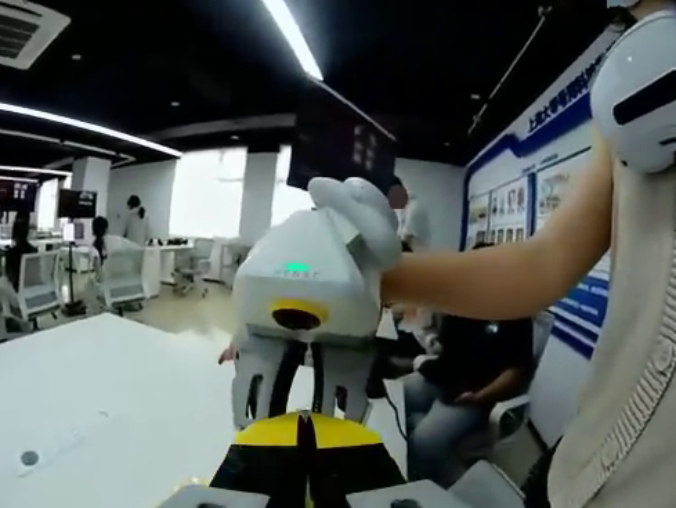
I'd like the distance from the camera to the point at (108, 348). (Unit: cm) Approx. 67.1 centimeters.
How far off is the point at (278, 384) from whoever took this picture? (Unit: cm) Approx. 16.3 centimeters.
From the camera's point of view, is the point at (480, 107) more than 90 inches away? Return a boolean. True
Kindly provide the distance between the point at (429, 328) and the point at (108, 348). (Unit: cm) Approx. 171.0 centimeters.
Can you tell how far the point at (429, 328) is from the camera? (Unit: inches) Approx. 69.5 inches.
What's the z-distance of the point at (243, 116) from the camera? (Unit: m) Approx. 4.046 meters.
